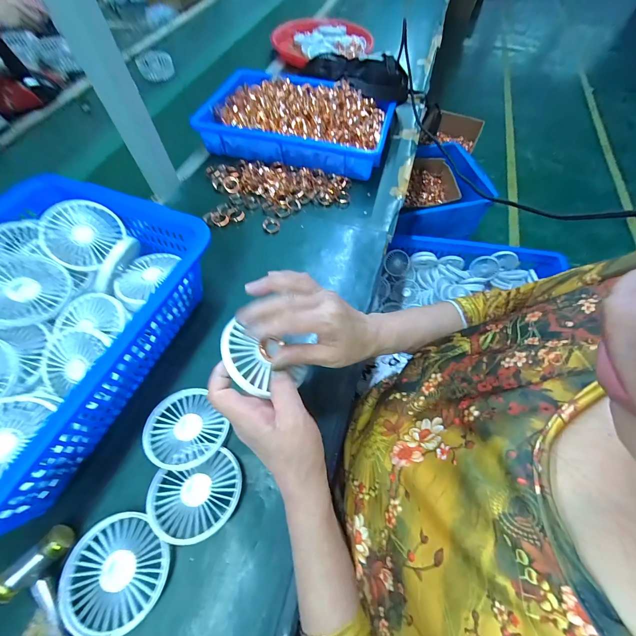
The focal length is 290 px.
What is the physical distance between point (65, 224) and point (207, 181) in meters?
0.257

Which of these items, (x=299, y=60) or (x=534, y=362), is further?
(x=299, y=60)

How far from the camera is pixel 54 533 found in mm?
273

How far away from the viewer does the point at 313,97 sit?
22.67 inches

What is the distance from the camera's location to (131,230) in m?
0.387

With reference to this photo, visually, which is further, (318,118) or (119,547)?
(318,118)

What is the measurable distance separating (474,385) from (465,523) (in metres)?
0.098

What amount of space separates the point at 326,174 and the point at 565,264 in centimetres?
84.1

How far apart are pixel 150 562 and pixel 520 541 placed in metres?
0.314

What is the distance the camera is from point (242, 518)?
294 mm

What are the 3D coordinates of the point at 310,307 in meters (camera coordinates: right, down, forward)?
(-0.007, -0.009, 0.263)

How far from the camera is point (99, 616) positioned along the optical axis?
252mm

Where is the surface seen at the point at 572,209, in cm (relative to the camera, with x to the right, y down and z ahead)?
(151.5, -64.5, 171.8)

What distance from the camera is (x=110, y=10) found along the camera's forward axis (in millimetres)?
911

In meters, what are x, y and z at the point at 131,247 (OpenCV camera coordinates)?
(-0.242, -0.091, 0.375)

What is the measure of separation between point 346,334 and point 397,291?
751 millimetres

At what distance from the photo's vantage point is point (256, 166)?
1.789 feet

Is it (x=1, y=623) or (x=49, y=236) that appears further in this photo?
(x=49, y=236)

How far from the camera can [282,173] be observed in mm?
534

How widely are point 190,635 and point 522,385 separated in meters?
0.350

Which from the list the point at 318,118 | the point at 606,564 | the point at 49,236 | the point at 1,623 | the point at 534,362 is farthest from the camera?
the point at 318,118

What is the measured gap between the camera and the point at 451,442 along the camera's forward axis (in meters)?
0.201

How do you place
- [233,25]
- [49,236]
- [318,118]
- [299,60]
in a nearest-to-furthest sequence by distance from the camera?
[49,236] < [318,118] < [299,60] < [233,25]
